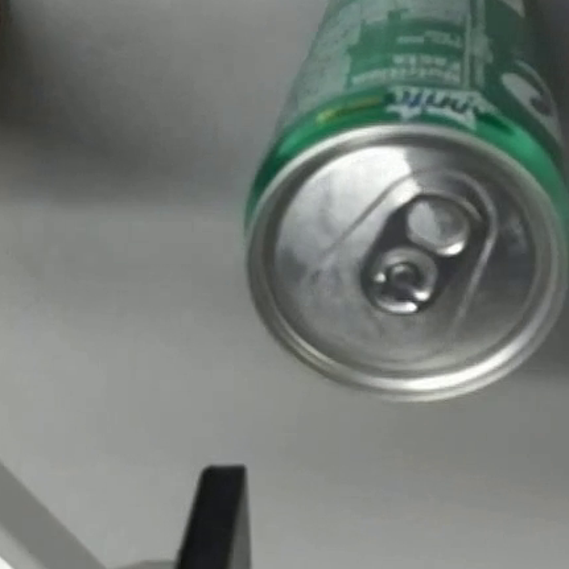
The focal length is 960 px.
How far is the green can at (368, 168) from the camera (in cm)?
15.3
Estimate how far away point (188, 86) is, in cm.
25.3
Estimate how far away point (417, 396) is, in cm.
17.3
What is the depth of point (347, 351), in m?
0.17
